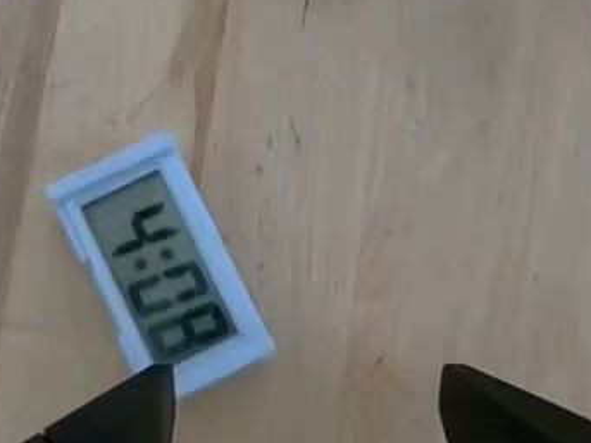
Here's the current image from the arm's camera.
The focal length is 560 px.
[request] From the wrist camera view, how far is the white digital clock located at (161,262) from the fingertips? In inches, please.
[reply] 2.0 inches
